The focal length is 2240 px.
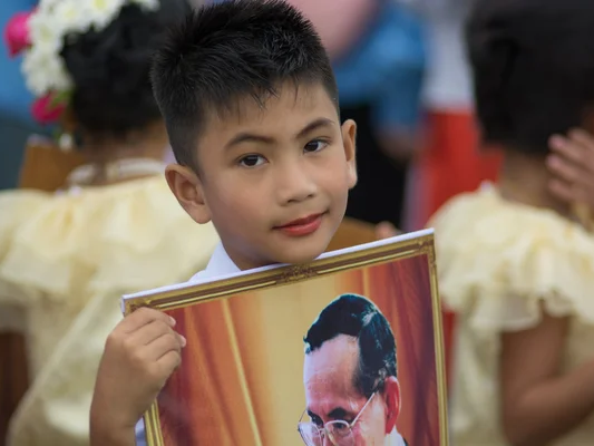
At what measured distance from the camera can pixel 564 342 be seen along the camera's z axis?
184 inches

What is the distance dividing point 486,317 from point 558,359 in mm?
177

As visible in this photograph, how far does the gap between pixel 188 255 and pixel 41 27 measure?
31.3 inches

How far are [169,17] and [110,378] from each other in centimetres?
242

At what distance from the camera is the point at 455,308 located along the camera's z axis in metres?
4.81

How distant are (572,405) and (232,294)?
1.73 metres

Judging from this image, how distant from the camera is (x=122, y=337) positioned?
285cm

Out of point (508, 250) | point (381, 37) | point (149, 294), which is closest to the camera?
point (149, 294)

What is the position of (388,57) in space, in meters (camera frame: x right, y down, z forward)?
(0.30, -0.55, 7.43)

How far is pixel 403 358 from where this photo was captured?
3.07 meters

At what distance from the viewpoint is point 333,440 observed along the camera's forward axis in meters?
2.94

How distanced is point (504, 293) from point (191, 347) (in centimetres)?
191

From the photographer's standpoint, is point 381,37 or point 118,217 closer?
point 118,217

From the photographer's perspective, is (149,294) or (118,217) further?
(118,217)

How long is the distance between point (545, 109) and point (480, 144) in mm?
406

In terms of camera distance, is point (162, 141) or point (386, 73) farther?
point (386, 73)

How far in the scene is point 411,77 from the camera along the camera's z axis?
7701mm

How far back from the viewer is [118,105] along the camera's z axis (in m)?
5.19

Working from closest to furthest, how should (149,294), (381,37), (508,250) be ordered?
(149,294)
(508,250)
(381,37)

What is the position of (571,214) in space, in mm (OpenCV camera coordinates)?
(614, -19, 5022)

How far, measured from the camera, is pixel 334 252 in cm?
297

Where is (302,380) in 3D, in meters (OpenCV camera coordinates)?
(0.01, 0.21, 2.94)

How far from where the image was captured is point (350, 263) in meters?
2.99
